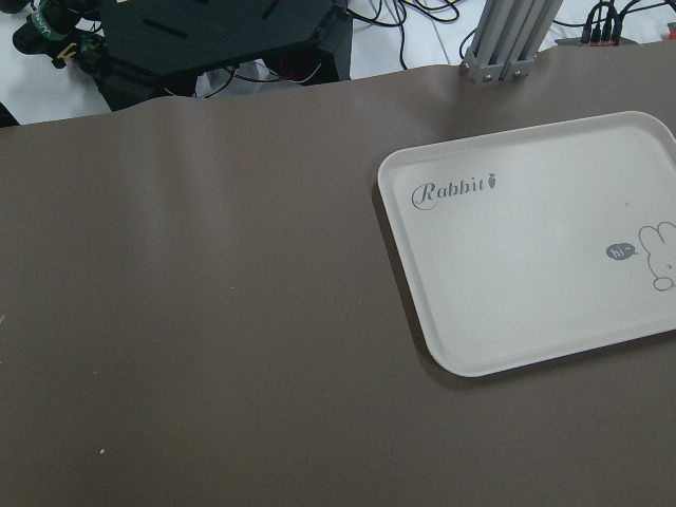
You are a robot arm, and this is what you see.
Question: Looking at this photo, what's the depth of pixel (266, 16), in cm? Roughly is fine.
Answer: 53 cm.

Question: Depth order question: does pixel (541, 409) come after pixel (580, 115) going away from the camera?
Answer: No.

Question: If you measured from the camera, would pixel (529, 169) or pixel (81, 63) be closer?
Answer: Pixel (529, 169).

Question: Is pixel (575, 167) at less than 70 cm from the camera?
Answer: Yes.

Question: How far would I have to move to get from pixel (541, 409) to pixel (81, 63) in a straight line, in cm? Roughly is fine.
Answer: 60 cm.

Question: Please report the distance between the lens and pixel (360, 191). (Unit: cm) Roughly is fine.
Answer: 47 cm.

